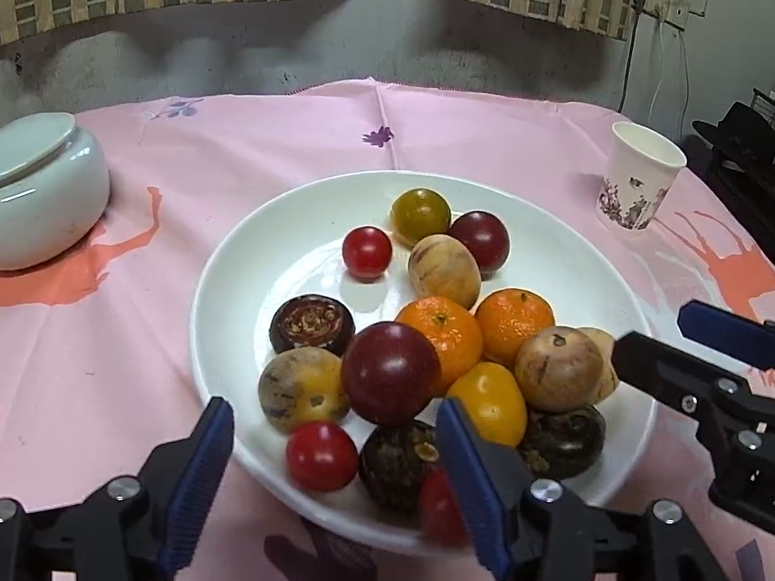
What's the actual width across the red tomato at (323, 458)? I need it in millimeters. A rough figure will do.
27

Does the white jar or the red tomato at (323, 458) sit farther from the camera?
white jar

